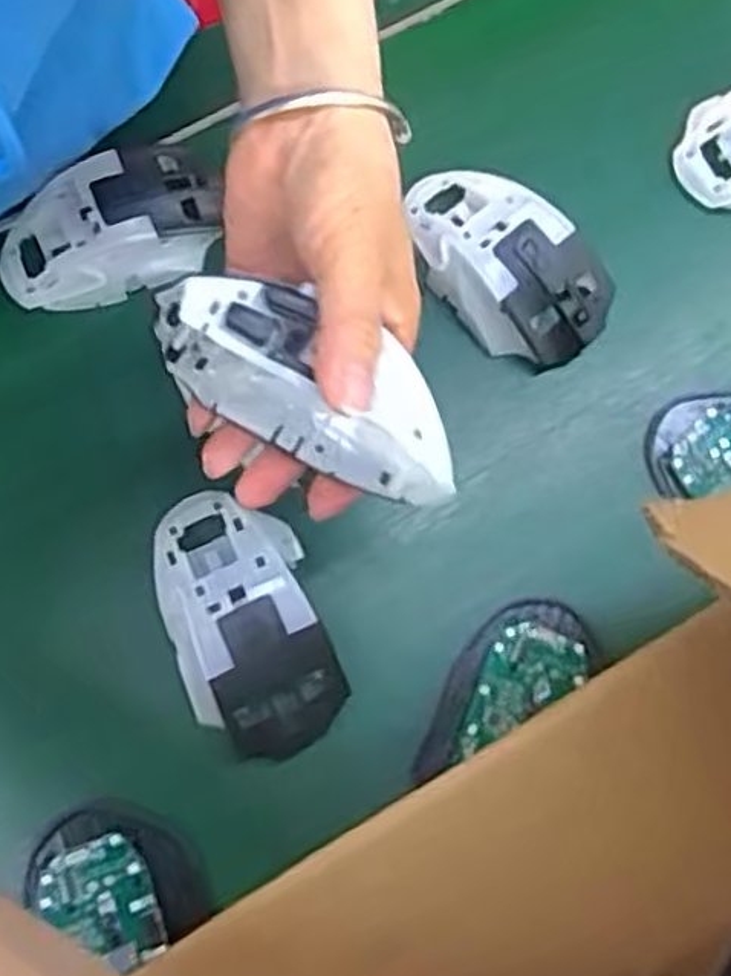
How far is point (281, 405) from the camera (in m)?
0.324
